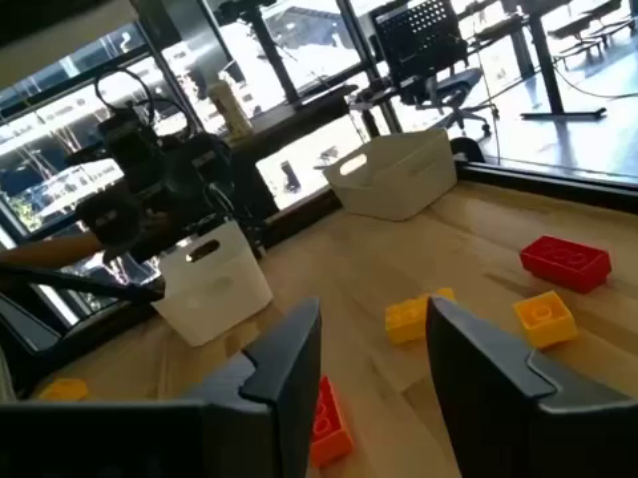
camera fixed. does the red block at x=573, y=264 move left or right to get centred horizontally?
left

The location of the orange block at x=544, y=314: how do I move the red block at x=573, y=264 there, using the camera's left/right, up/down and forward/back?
left: 38 mm, then down: 34 mm, then back: 31 mm

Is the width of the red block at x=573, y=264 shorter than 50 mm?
yes

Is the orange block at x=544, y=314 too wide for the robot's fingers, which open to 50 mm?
no

